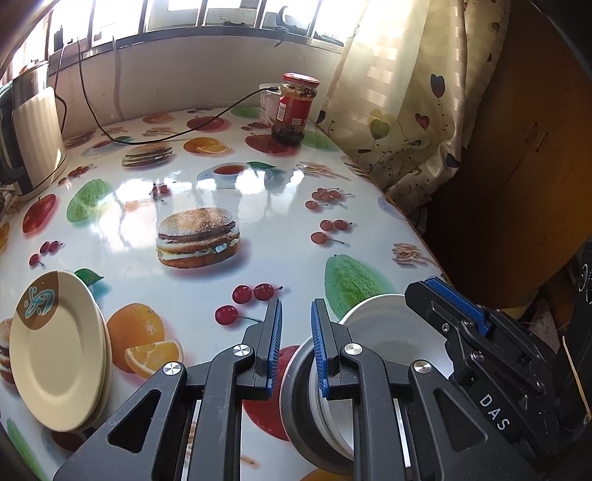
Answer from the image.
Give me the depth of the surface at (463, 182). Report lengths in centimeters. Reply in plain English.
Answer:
The distance between the lens and the surface at (463, 182) is 71.6 centimetres.
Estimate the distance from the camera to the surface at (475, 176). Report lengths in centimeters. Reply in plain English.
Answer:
As far as I can tell, the surface at (475, 176) is 66.3 centimetres from the camera.
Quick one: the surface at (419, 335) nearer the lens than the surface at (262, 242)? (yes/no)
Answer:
yes
